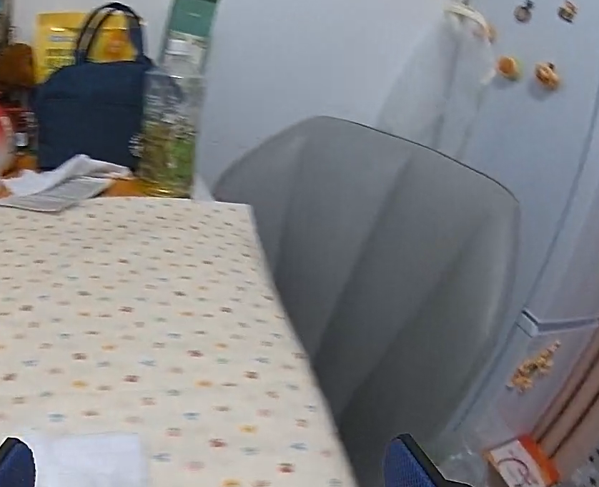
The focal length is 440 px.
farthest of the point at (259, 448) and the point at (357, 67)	the point at (357, 67)
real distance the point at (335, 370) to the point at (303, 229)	21.4 cm
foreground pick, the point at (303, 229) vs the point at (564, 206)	the point at (303, 229)
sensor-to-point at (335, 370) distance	62.8 cm
